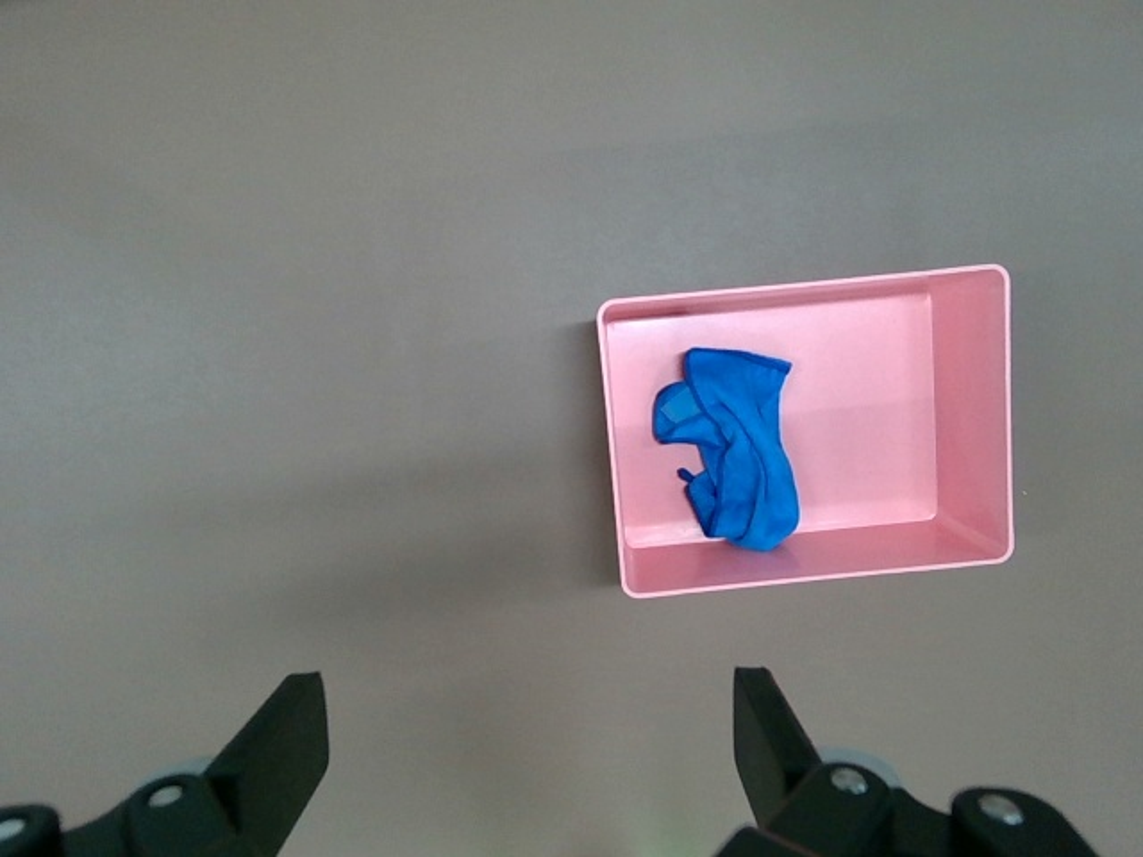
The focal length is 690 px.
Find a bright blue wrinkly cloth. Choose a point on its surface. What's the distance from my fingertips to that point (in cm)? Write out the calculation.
Where the fingertips would meet: pixel (530, 682), depth ≈ 16.4 cm
Bright blue wrinkly cloth: pixel (720, 409), depth ≈ 60.9 cm
Ahead = object depth - fingertip depth = 60.9 - 16.4 = 44.5 cm
Right of the fingertips ≈ 13.8 cm
Down from the fingertips ≈ -7.9 cm
Straight-line distance = sqrt(ahead^2 + right^2 + down^2) = sqrt(44.5^2 + 13.8^2 + (-7.9)^2) = 47.3 cm
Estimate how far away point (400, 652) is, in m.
0.670
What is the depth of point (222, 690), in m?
0.676
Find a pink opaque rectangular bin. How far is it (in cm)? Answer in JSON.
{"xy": [895, 397], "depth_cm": 63.3}
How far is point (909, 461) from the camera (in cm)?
64.1
